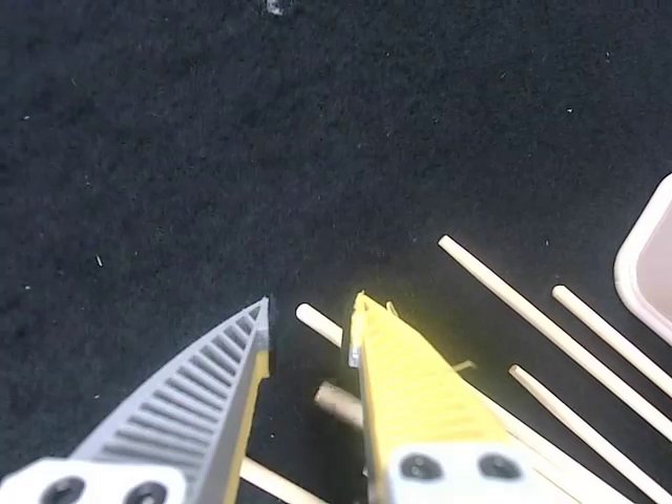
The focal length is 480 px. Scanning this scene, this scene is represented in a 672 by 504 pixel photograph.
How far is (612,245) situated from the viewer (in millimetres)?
195

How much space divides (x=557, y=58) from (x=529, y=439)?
0.528ft

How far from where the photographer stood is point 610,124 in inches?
8.22

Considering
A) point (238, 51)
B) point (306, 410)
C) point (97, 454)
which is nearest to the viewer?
point (97, 454)

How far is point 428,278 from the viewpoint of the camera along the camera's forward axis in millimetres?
180

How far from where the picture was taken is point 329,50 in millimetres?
197

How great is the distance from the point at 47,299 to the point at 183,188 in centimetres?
5.8

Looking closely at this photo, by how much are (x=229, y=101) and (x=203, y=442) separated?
0.451ft

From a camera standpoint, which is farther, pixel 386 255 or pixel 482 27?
pixel 482 27

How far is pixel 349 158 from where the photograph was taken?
0.614 feet

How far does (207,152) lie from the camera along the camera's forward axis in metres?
0.179

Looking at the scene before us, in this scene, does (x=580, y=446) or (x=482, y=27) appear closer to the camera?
(x=580, y=446)

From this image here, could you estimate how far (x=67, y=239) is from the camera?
0.539 ft

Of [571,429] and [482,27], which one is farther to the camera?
[482,27]

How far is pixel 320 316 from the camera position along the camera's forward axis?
0.171 metres

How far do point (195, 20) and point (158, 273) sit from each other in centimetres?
10.3

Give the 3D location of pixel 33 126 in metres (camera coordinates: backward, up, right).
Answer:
(-0.172, 0.043, -0.105)

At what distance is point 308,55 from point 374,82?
2.9cm

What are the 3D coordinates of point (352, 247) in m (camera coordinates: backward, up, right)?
(-0.179, -0.001, 0.010)

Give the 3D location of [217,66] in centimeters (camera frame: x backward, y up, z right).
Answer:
(-18.8, 7.0, -4.2)

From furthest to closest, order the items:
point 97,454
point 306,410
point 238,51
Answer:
point 238,51
point 306,410
point 97,454

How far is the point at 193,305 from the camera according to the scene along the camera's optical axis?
0.165 m

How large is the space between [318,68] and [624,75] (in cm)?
14.0
